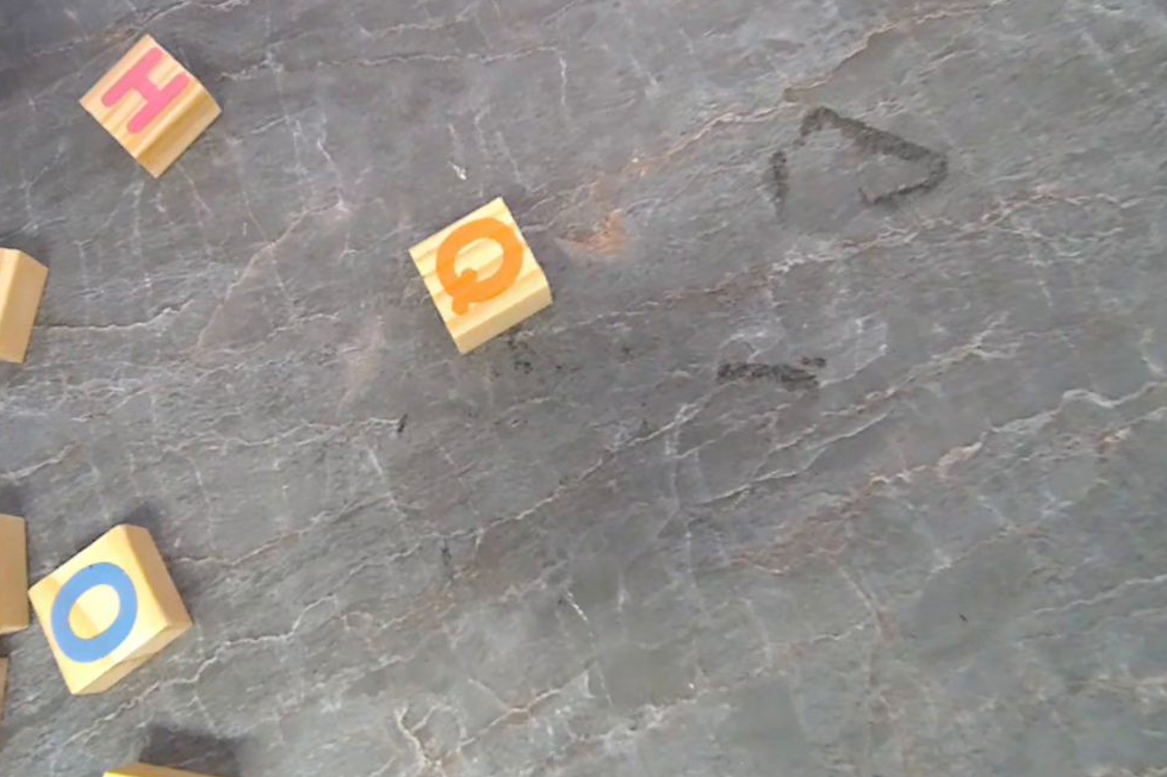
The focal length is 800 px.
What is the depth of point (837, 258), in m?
0.226
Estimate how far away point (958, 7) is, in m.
0.242
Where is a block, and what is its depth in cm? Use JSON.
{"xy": [107, 607], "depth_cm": 21.1}
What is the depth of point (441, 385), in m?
0.231
